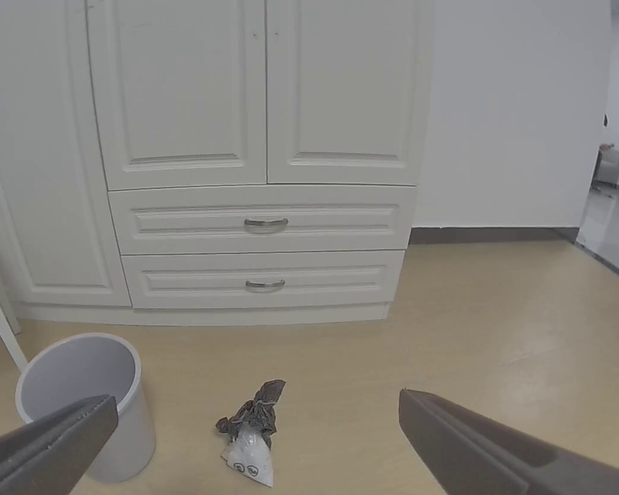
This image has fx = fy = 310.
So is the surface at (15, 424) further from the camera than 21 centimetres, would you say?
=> yes
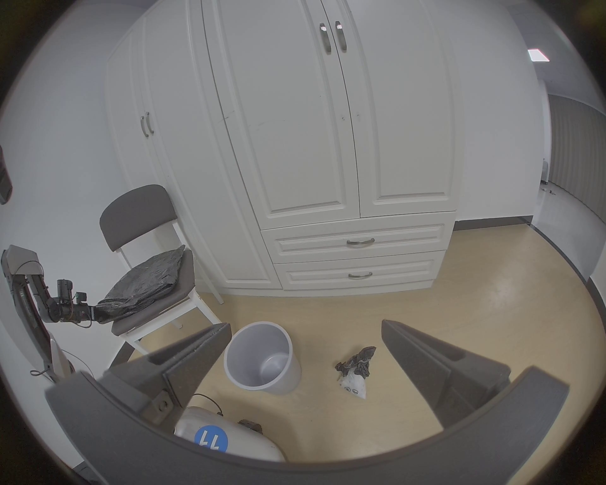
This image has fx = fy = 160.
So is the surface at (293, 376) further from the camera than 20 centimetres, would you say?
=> yes
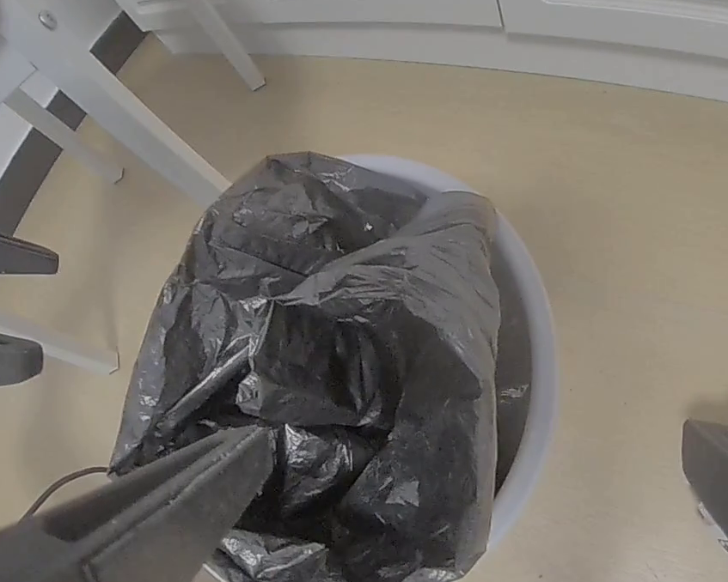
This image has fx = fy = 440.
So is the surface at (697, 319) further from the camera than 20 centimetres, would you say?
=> yes
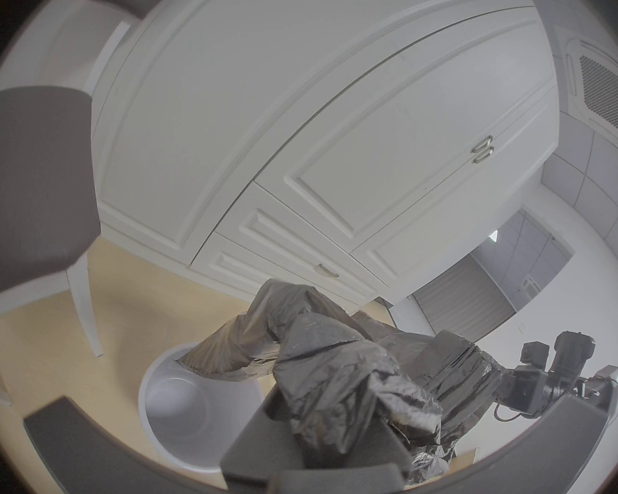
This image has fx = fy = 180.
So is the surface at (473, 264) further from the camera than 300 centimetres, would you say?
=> yes
